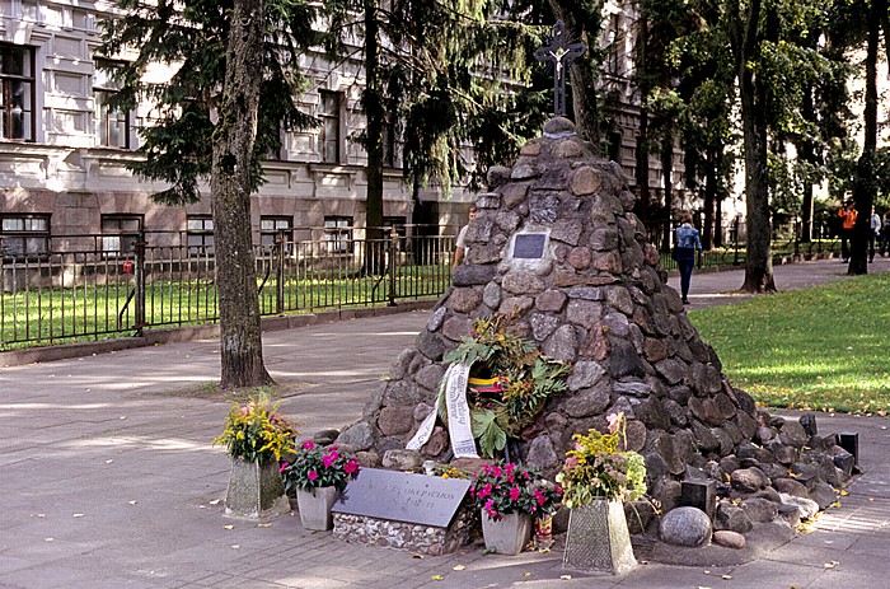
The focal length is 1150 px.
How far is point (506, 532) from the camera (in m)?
7.20
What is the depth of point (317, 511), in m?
7.79
